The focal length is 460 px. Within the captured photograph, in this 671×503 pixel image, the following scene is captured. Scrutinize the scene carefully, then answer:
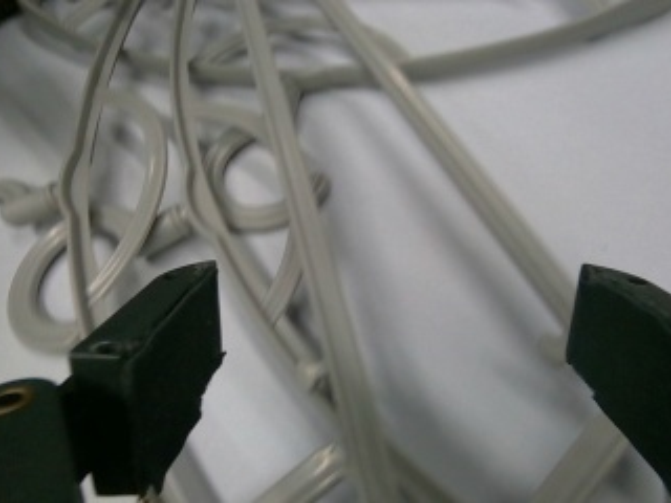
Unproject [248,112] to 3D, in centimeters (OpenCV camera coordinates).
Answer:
(-4.5, -7.2, 23.7)

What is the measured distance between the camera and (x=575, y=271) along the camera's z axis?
16.8 centimetres

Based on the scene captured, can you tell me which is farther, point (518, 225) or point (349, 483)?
point (518, 225)

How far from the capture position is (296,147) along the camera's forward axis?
21.6 centimetres

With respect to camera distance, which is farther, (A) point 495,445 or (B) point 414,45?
(B) point 414,45

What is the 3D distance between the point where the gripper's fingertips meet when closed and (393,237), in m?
0.077

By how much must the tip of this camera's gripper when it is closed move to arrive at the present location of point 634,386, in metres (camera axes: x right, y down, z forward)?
(0.039, 0.017, -0.036)

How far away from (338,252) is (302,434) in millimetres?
71

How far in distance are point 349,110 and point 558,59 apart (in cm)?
11.0

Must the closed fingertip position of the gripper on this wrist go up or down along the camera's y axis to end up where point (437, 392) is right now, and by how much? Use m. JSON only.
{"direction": "down", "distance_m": 0.041}

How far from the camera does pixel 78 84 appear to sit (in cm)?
27.3

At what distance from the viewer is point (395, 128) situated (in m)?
0.218

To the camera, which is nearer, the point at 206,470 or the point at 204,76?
the point at 206,470

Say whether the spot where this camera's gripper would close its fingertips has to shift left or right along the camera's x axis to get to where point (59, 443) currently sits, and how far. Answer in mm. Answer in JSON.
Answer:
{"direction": "left", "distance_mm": 44}

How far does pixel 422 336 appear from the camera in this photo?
0.164 m

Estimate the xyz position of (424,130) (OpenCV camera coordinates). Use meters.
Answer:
(0.042, -0.057, 0.215)

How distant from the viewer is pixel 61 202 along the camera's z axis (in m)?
0.221

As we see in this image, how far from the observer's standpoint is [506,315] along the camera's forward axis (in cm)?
16.3

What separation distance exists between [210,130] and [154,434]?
7.57 inches

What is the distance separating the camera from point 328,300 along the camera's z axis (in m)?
0.176

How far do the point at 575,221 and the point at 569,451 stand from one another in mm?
88

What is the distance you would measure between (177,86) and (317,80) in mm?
80

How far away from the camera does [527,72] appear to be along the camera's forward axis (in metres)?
0.226

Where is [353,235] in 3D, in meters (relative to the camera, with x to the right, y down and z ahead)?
(0.008, -0.007, 0.190)

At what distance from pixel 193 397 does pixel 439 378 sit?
3.75 inches

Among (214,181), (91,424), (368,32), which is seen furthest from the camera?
(368,32)

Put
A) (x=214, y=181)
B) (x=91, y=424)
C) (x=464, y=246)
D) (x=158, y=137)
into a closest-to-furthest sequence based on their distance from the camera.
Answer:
(x=91, y=424), (x=464, y=246), (x=214, y=181), (x=158, y=137)
